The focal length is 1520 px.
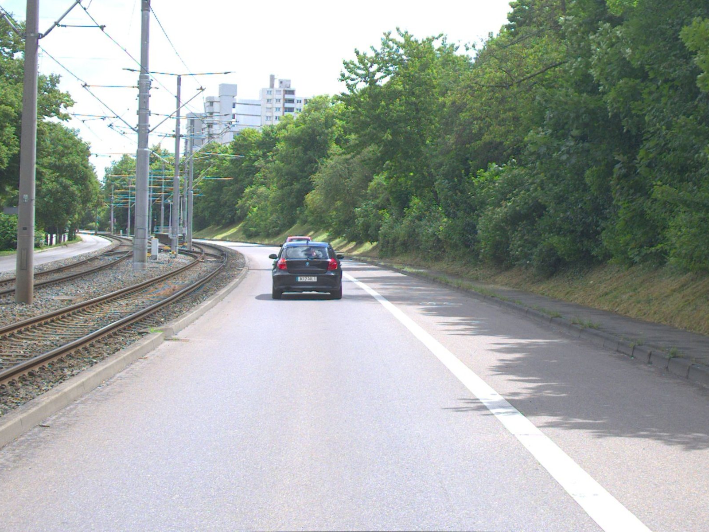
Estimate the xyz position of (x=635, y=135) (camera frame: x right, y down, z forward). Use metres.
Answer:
(6.12, -2.82, 33.03)

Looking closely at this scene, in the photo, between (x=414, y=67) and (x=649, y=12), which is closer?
(x=649, y=12)

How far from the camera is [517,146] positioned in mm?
52070

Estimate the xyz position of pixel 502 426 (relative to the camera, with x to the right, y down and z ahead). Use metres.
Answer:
(1.22, 1.32, 12.55)

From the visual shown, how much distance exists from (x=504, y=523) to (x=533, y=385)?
26.6 ft

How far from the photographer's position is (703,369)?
16959 mm

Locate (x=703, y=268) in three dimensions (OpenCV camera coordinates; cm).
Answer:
(611, 4, 2654)

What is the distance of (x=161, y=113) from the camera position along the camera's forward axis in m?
59.0

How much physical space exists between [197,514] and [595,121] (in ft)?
84.6

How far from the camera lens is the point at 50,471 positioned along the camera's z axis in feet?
32.4

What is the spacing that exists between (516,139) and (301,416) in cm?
3285

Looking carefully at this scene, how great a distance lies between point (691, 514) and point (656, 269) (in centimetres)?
2389

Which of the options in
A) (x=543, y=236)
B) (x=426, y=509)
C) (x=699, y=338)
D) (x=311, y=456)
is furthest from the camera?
(x=543, y=236)

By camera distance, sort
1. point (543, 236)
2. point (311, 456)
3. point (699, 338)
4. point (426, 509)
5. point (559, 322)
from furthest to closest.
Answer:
point (543, 236), point (559, 322), point (699, 338), point (311, 456), point (426, 509)

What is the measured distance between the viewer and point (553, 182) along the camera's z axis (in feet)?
129

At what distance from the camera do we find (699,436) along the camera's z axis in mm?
11990

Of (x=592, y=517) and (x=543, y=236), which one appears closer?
(x=592, y=517)

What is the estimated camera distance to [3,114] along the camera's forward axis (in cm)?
7748

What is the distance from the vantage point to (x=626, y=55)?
31.5 meters

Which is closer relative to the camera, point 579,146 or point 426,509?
point 426,509

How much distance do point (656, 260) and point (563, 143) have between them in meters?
7.01

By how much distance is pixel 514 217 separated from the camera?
135 ft

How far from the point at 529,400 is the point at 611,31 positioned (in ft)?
65.6
